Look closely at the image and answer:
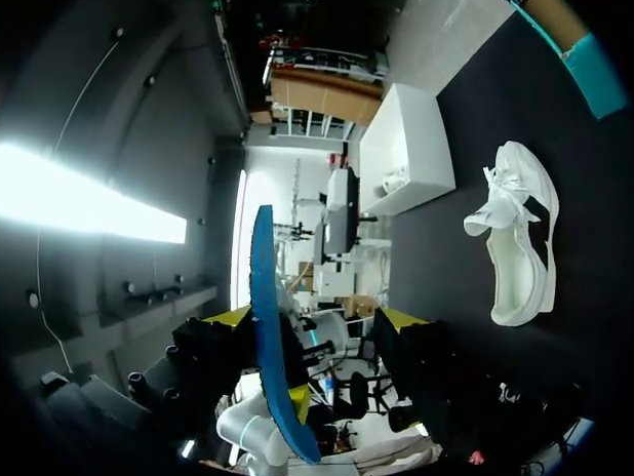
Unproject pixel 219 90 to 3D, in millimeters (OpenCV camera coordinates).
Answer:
(-1857, -2754, 3093)

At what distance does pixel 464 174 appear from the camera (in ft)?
1.34

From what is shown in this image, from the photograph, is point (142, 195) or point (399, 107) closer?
point (399, 107)

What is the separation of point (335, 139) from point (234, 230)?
3355 millimetres

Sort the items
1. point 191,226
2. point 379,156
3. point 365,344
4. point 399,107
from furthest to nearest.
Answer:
point 191,226, point 365,344, point 379,156, point 399,107

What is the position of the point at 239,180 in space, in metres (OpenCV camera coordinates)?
(-1.851, -1.373, 4.828)

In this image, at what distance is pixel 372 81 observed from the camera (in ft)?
9.27

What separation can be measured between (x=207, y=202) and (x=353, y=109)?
378.6 centimetres

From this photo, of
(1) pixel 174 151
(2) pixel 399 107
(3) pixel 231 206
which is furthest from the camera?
(3) pixel 231 206

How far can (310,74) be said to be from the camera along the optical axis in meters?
2.65

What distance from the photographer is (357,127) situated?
4.32 m

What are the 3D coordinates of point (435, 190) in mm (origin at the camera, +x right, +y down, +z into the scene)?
(295, -117, 474)

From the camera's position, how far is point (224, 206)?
4750mm

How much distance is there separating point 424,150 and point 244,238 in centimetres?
486.5

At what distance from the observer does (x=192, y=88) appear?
275.9cm

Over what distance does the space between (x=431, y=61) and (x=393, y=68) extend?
1096 millimetres

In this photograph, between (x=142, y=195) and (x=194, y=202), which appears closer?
(x=142, y=195)

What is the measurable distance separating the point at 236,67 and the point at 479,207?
4.52 metres

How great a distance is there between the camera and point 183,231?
7.329 ft

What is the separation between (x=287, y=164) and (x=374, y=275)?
348.9cm

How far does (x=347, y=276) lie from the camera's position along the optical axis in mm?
3939

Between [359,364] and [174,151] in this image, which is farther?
[174,151]

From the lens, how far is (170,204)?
3.10 metres
